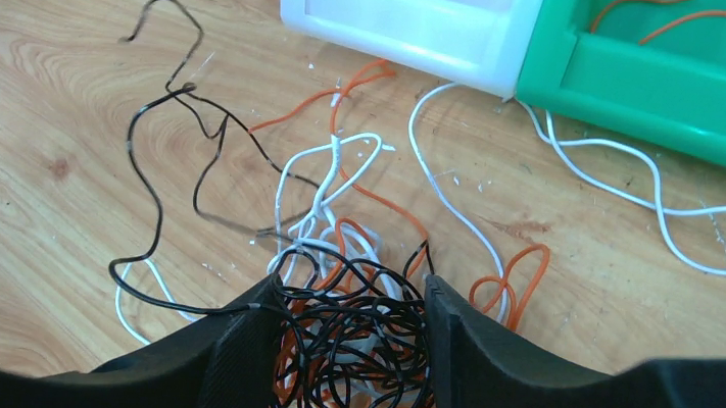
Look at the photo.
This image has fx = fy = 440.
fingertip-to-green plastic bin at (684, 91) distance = 12.7cm.
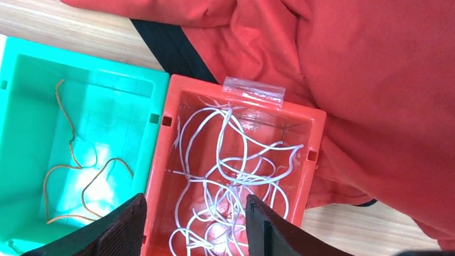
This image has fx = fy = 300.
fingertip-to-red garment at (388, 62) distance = 14.0cm.
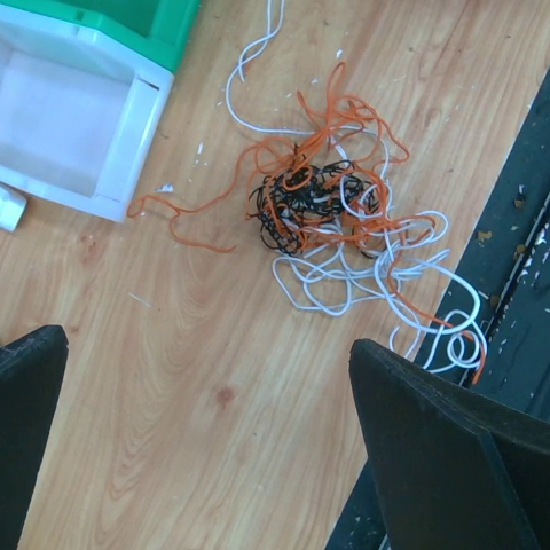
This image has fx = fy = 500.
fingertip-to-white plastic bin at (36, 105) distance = 36.5cm.
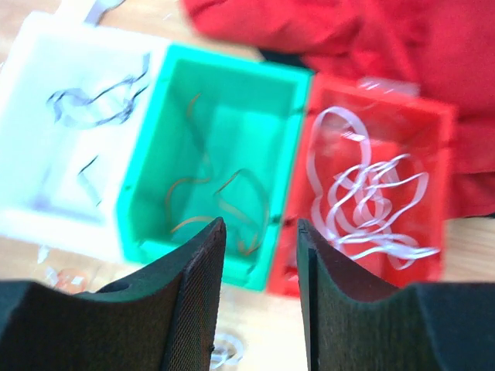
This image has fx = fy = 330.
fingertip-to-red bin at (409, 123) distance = 20.4cm.
